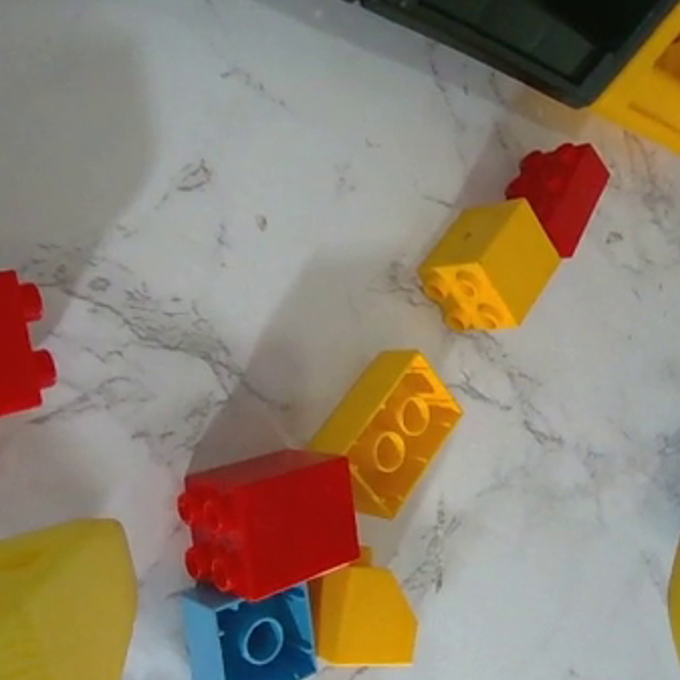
the yellow brick @ (489, 269) separation from fingertips (meters): 0.19
